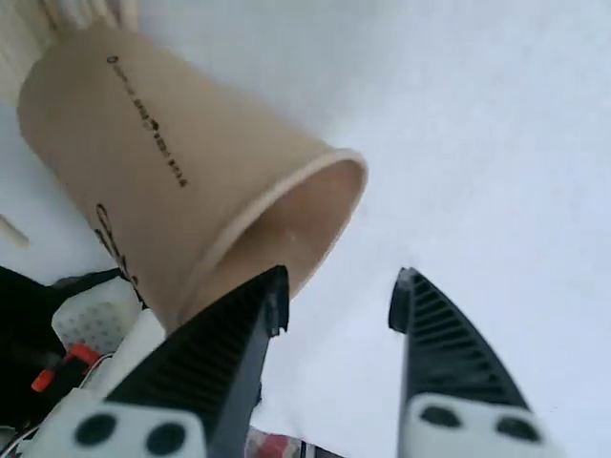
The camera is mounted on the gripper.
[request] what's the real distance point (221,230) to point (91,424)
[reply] 2 inches
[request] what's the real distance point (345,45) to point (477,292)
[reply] 5 inches
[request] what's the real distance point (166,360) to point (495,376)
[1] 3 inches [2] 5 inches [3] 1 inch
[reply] 1
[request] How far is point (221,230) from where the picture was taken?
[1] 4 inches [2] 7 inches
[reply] 1
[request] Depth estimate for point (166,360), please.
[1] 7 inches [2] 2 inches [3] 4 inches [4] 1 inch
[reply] 3
